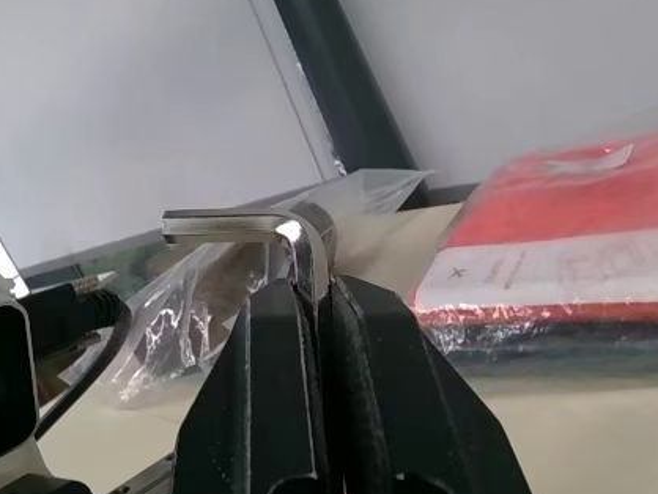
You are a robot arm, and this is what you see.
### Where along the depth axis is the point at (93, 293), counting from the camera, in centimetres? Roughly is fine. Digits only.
17

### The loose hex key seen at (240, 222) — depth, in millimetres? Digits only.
99

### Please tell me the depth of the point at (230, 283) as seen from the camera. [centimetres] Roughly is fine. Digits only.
51

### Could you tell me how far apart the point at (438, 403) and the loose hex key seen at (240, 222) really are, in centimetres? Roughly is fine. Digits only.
5

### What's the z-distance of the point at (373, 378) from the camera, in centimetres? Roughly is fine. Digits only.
7

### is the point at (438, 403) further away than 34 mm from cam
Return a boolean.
True

